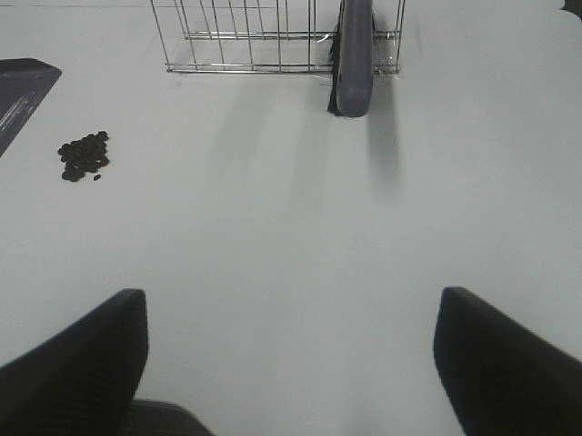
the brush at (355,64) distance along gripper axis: 27 centimetres
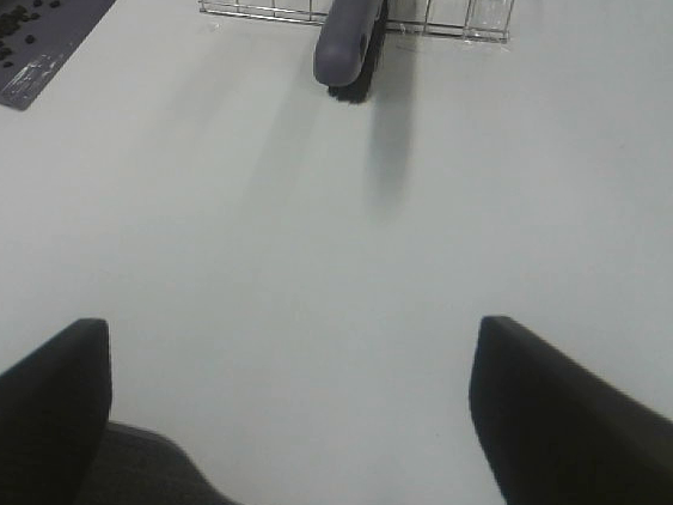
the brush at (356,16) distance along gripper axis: 29 centimetres
